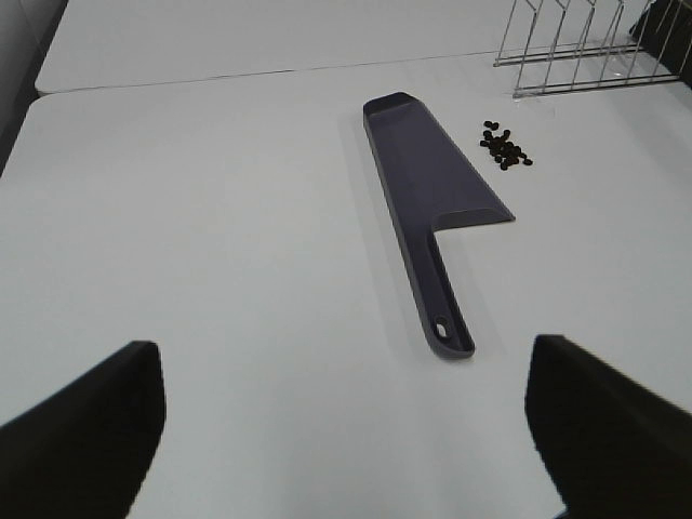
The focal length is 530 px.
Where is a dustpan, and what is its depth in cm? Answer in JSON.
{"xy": [433, 216], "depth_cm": 49.2}
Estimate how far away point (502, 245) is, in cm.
47.0
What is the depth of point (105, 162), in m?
0.547
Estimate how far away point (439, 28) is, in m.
0.737
